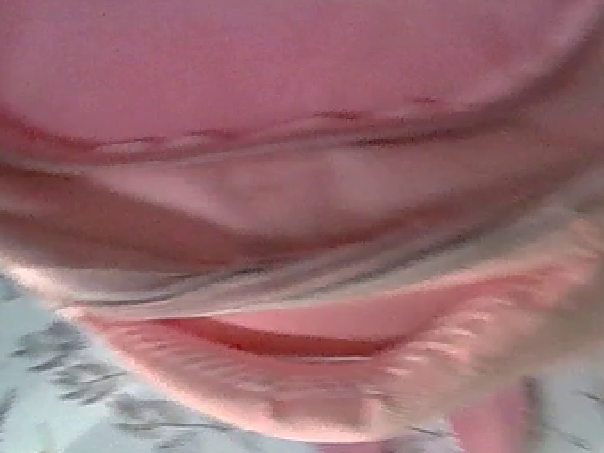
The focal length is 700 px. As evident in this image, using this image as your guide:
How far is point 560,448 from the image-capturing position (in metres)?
0.188

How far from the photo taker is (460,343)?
16.9 centimetres

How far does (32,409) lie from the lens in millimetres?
252

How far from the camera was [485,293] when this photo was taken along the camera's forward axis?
0.169m

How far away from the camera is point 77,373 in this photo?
0.248 meters
